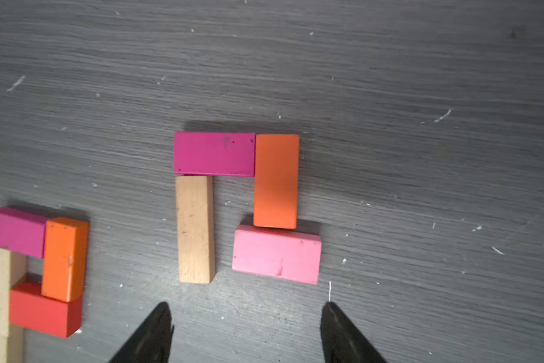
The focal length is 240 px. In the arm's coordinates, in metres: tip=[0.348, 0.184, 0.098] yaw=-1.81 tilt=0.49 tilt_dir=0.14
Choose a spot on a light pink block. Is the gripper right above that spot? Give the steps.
Light pink block: at (277, 256)
Where the gripper would land: (272, 254)
Offset right in the image ~ 0.003 m
Offset up in the image ~ -0.001 m
Image right, in the arm's axes = (cos(yaw), sin(yaw)) = (cos(-1.81), sin(-1.81)) = (-0.237, -0.972)
Image up, in the arm's axes = (-sin(yaw), cos(yaw)) = (0.972, -0.237)
Move = offset right * image right + offset up * image up = 0.003 * (-0.237, -0.972) + (-0.001) * (0.972, -0.237) = (-0.002, -0.003) m
Target = tip + move = (0.348, 0.184) + (-0.002, -0.003) = (0.346, 0.181) m
Distance to move = sqrt((-0.002)**2 + (-0.003)**2) = 0.004 m
Lined up (within 0.02 m)? 0.004 < 0.02, so yes
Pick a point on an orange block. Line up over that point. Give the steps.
Orange block: at (276, 179)
Where the gripper would land: (272, 254)
Offset right in the image ~ 0.002 m
Offset up in the image ~ 0.048 m
Image right, in the arm's axes = (cos(yaw), sin(yaw)) = (cos(-1.81), sin(-1.81)) = (-0.237, -0.972)
Image up, in the arm's axes = (-sin(yaw), cos(yaw)) = (0.972, -0.237)
Move = offset right * image right + offset up * image up = 0.002 * (-0.237, -0.972) + 0.048 * (0.972, -0.237) = (0.046, -0.013) m
Target = tip + move = (0.348, 0.184) + (0.046, -0.013) = (0.394, 0.171) m
Distance to move = sqrt(0.046**2 + (-0.013)**2) = 0.048 m
Lined up to begin with (within 0.02 m)? 0.048 >= 0.02, so no
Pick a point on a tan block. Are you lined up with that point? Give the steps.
Tan block: at (196, 229)
Where the gripper would land: (272, 254)
Offset right in the image ~ -0.056 m
Offset up in the image ~ 0.013 m
Image right, in the arm's axes = (cos(yaw), sin(yaw)) = (cos(-1.81), sin(-1.81)) = (-0.237, -0.972)
Image up, in the arm's axes = (-sin(yaw), cos(yaw)) = (0.972, -0.237)
Move = offset right * image right + offset up * image up = -0.056 * (-0.237, -0.972) + 0.013 * (0.972, -0.237) = (0.026, 0.051) m
Target = tip + move = (0.348, 0.184) + (0.026, 0.051) = (0.374, 0.235) m
Distance to move = sqrt(0.026**2 + 0.051**2) = 0.057 m
Lined up (within 0.02 m)? 0.057 >= 0.02, so no
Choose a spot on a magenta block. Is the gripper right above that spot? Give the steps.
Magenta block: at (215, 152)
Where the gripper would land: (272, 254)
Offset right in the image ~ -0.041 m
Offset up in the image ~ 0.065 m
Image right, in the arm's axes = (cos(yaw), sin(yaw)) = (cos(-1.81), sin(-1.81)) = (-0.237, -0.972)
Image up, in the arm's axes = (-sin(yaw), cos(yaw)) = (0.972, -0.237)
Move = offset right * image right + offset up * image up = -0.041 * (-0.237, -0.972) + 0.065 * (0.972, -0.237) = (0.073, 0.024) m
Target = tip + move = (0.348, 0.184) + (0.073, 0.024) = (0.421, 0.208) m
Distance to move = sqrt(0.073**2 + 0.024**2) = 0.077 m
Lined up (within 0.02 m)? 0.077 >= 0.02, so no
